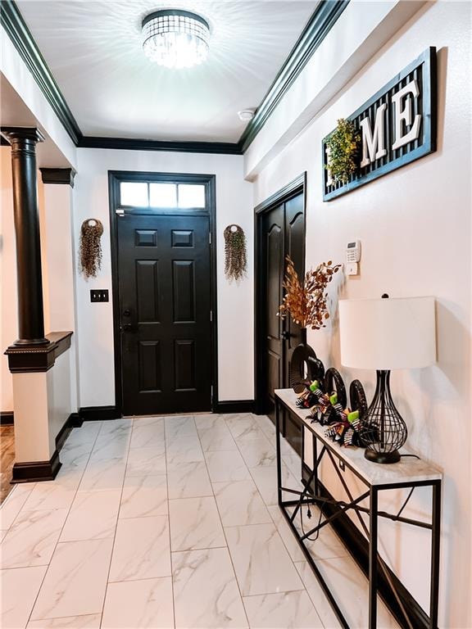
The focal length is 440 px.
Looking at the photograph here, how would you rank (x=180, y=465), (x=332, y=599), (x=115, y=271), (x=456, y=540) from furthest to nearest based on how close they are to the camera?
(x=115, y=271) → (x=180, y=465) → (x=332, y=599) → (x=456, y=540)

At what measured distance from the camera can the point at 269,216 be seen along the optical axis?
403cm

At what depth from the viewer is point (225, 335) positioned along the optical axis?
14.5 ft

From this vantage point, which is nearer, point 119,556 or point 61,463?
point 119,556

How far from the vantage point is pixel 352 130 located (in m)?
2.08

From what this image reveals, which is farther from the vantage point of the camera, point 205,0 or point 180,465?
point 180,465

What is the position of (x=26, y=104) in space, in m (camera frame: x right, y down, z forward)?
(-1.17, -1.17, 2.46)

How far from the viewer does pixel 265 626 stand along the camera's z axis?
1.72 m

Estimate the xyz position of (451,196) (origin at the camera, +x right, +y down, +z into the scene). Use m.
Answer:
(0.71, -0.39, 1.45)

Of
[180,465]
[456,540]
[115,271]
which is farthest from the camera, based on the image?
[115,271]

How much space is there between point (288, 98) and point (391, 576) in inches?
106

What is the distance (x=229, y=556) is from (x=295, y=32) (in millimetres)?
2713

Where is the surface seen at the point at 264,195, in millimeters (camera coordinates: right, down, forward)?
(251, -1060, 3916)

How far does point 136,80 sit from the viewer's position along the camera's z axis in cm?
289

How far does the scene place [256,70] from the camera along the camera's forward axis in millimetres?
2771

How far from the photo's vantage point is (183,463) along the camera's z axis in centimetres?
326

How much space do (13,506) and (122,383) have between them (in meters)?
1.73

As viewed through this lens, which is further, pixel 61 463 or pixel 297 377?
pixel 61 463

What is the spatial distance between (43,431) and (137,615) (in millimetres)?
1577

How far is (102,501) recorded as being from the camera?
2.71m

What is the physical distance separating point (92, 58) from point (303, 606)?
10.0 feet

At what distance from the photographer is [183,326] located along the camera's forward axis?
4.38 m

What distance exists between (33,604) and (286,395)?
61.4 inches
